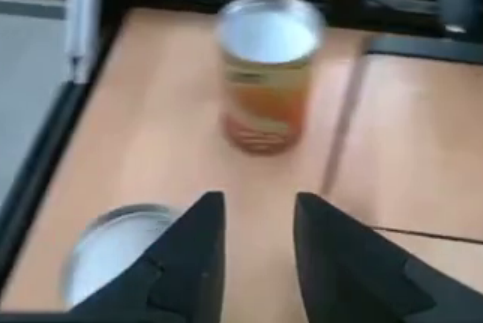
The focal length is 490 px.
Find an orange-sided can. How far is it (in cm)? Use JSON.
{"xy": [269, 21], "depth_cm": 31.6}
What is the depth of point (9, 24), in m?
1.702
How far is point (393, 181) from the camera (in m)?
0.353
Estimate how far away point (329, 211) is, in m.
0.095
